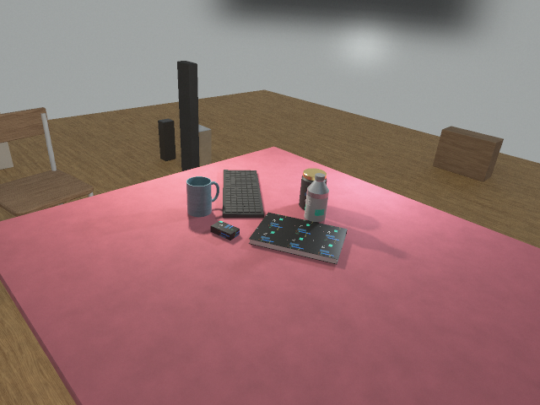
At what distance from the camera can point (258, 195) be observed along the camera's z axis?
1.368m

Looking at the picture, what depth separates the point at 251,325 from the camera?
84.2cm

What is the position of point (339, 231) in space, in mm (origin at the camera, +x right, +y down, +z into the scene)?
(205, 86, 1177)

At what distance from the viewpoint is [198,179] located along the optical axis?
4.128 feet

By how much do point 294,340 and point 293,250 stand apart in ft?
1.020

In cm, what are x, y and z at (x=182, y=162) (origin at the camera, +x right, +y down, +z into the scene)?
(-58.8, -27.0, 269.2)

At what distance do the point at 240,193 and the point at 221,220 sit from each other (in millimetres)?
169

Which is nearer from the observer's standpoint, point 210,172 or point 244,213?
point 244,213

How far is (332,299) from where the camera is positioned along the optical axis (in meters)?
0.932

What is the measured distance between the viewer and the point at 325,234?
3.788 ft

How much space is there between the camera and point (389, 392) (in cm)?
71.5

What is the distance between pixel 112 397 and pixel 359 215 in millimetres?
893

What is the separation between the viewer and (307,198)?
1210 mm

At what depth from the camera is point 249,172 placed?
153.4 cm

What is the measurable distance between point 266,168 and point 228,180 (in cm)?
22.5

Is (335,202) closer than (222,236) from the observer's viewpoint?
No

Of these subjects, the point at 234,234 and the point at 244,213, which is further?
the point at 244,213
